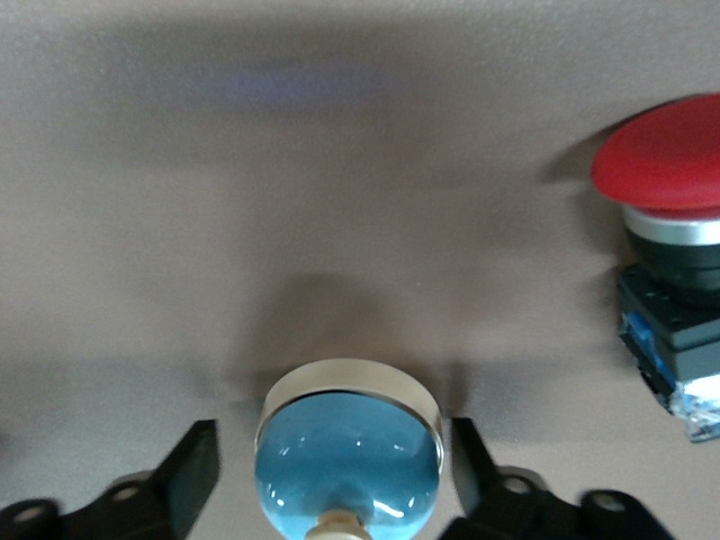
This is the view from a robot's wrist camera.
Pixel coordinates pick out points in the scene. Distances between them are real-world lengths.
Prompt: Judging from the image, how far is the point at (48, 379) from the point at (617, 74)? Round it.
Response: That's roughly 19cm.

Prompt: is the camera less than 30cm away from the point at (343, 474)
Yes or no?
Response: Yes.

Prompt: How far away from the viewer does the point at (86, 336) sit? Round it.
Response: That's 14cm.

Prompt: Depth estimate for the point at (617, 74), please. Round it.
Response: That's 10cm.

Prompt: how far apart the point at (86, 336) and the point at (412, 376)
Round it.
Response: My estimate is 11cm.

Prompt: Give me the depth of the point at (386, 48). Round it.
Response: The depth is 10cm.

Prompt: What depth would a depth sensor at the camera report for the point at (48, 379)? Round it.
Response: Somewhere near 15cm.

